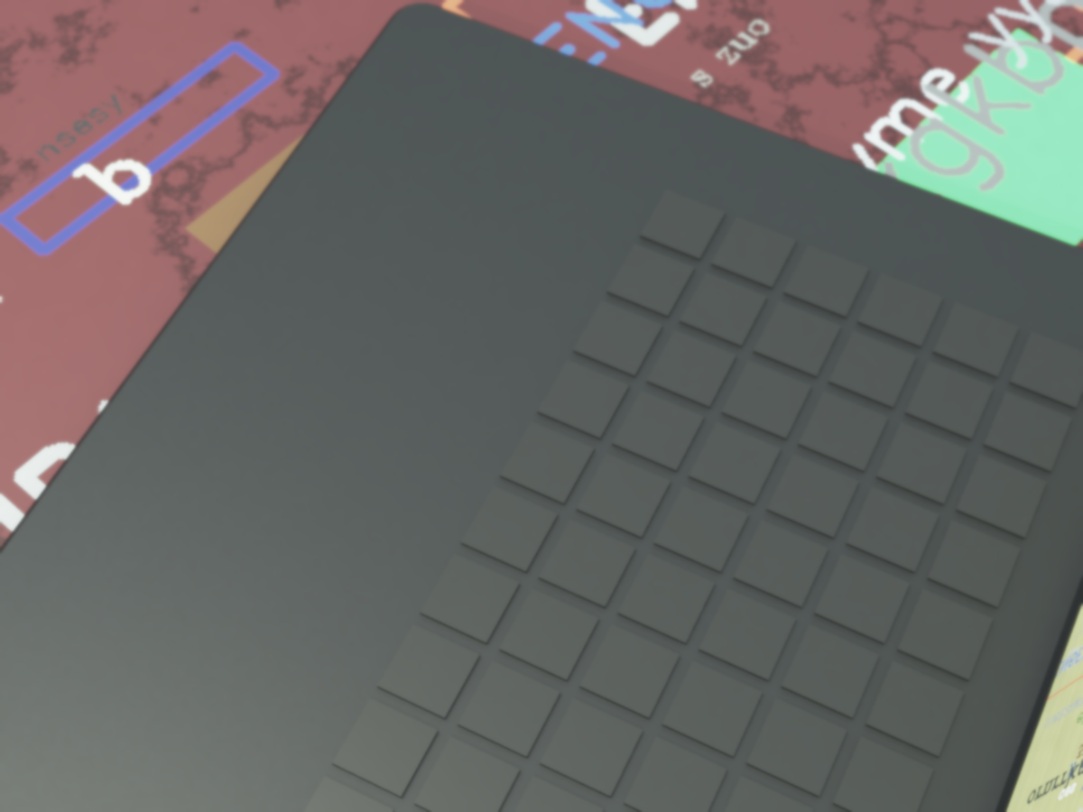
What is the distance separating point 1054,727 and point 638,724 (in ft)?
0.274

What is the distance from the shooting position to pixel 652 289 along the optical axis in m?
0.435

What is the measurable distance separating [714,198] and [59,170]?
6.65 inches

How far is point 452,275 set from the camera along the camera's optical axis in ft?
1.437

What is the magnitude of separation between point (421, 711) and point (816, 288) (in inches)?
5.60

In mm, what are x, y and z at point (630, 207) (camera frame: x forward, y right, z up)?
(450, 22, 49)

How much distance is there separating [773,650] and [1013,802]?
0.190 feet

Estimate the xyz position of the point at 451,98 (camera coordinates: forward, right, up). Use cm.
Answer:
(46.8, -2.3, 7.9)

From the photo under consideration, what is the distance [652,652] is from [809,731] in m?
0.037

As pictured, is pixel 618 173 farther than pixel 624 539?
Yes

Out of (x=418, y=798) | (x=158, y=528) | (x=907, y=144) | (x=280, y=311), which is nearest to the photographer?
(x=418, y=798)

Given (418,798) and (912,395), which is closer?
(418,798)

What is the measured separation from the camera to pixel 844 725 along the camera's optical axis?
37.8cm

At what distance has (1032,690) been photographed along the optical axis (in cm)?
38.3

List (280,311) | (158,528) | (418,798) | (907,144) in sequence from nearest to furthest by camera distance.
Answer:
1. (418,798)
2. (158,528)
3. (280,311)
4. (907,144)

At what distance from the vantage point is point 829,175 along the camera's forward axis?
0.456 metres

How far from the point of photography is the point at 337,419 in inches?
16.36

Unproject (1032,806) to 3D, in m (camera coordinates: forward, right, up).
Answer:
(0.346, 0.094, -0.077)

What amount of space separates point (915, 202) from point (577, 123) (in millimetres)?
88

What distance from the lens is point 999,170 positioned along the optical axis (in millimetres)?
474

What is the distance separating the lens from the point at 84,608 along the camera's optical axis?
1.277 feet

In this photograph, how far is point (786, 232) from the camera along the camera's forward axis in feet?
1.465
